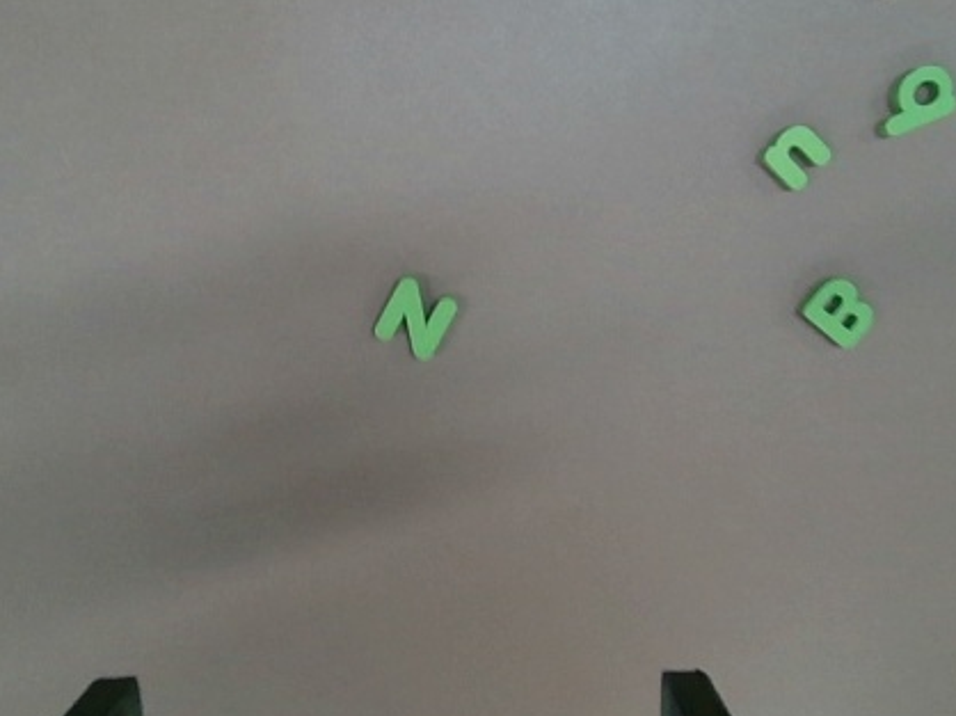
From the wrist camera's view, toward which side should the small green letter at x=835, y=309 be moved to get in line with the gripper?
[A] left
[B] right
[A] left
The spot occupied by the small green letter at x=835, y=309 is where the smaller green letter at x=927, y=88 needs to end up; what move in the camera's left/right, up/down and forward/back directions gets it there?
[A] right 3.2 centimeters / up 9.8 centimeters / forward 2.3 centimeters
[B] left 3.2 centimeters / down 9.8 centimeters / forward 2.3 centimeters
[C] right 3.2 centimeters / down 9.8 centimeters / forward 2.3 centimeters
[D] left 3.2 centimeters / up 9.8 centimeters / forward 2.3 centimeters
[B] left 3.2 centimeters / down 9.8 centimeters / forward 2.3 centimeters
